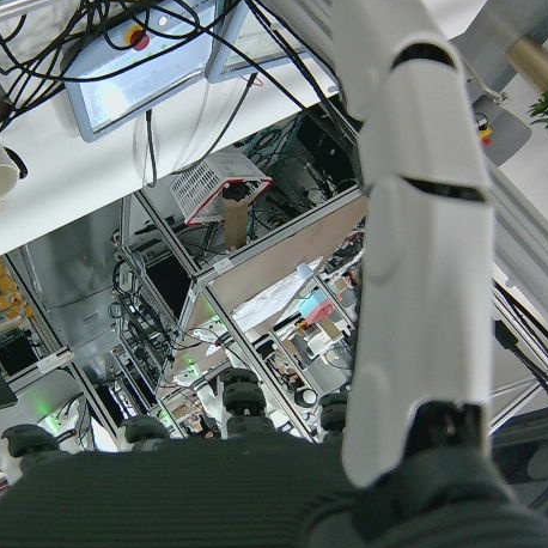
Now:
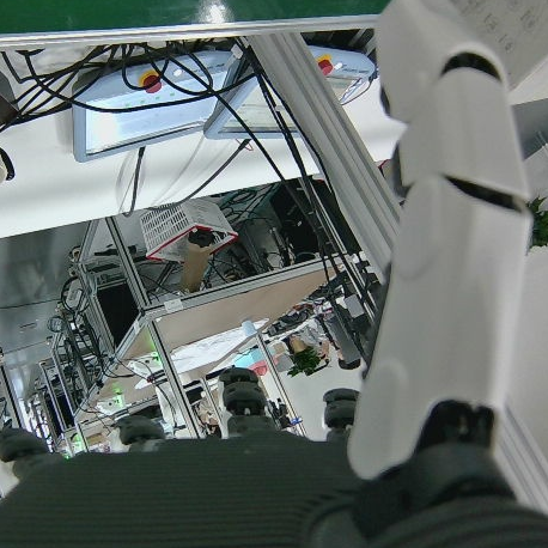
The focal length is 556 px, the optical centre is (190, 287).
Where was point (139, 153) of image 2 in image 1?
[147, 118]
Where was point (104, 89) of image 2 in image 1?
[92, 58]
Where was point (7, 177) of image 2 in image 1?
[21, 175]
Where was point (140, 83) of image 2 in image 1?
[127, 42]
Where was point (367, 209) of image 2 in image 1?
hidden
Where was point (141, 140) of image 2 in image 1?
[145, 103]
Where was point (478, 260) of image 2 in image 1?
moved
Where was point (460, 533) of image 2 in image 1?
on the gripper
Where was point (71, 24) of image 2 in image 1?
out of view
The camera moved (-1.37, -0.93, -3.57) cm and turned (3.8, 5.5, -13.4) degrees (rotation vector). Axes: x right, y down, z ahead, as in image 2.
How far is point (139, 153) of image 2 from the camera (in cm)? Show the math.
In image 1: (147, 118)
Lens distortion: small
Without the rotation = (147, 118) rotated by (-3.8, -5.5, 13.4) degrees = (130, 145)
Shift in x = 130 - 139 = -9 px, too small to triangulate
Depth ≈ 113.2 cm
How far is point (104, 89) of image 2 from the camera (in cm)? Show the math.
In image 1: (92, 58)
Lens distortion: small
Without the rotation = (92, 58) rotated by (-3.8, -5.5, 13.4) degrees = (91, 74)
Shift in y = 74 - 89 = -15 px
Pixels from centre = 74 - 287 = -213 px
Depth = (focal length × move down - pixels from centre × move ahead) / shift = (556 × (-0.93) - (-213) × (-3.57)) / (-15) = (-517.08 - 760.41) / (-15) = -1277.49 / (-15) = 85.2 cm
